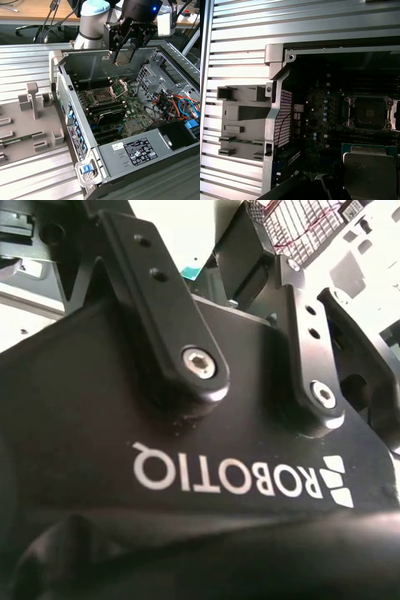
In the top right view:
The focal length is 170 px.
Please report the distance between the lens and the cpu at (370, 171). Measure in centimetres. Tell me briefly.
It's 11.2 centimetres away.
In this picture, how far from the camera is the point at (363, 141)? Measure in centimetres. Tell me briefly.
It's about 27.5 centimetres away.
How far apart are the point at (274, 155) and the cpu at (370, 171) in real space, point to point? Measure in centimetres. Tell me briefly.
~14.4 centimetres
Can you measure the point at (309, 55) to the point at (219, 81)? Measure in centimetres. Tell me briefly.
Around 29.3 centimetres, point to point.
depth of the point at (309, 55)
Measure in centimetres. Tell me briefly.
Close to 22.5 centimetres.
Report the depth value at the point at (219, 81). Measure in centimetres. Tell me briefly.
Approximately 41.8 centimetres.
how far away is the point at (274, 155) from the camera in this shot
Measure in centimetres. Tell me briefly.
Close to 22.5 centimetres.
